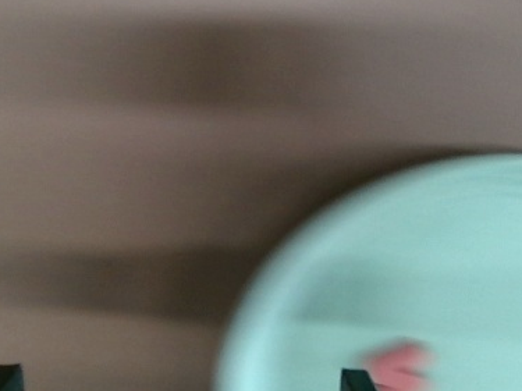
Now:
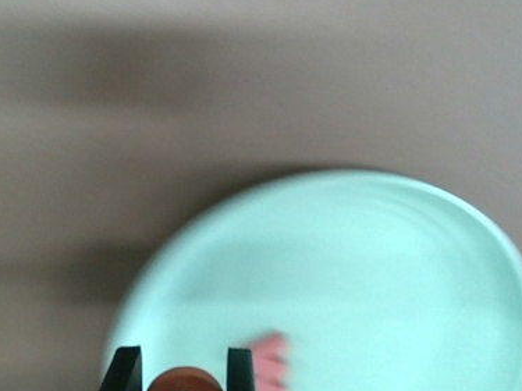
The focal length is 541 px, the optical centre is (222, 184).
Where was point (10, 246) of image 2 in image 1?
[116, 241]
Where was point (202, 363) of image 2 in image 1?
[324, 374]
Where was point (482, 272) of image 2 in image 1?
out of view
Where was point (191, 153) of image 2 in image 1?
[313, 136]
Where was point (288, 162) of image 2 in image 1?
[427, 144]
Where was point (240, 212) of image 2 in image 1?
[373, 202]
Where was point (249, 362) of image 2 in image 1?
on the gripper
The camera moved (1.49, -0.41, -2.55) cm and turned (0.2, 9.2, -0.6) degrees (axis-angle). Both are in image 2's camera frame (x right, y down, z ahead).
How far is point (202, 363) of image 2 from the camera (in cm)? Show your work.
Same point in image 1: (324, 374)
Lens distortion: small
Without the rotation = (324, 374) rotated by (-0.2, -9.2, 0.6) degrees = (234, 374)
Shift in x = 234 - 202 = 32 px
Pixels from centre = 234 - 222 = 12 px
Depth = (focal length * move right - pixels from centre * move ahead) / shift = (541 * 1.49 - 12 * (-2.55)) / 32 = (806.09 - (-30.6)) / 32 = 836.69 / 32 = 26.1 cm
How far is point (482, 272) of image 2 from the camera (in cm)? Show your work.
Same point in image 1: out of view, so can't triangulate
Depth: about 25.1 cm
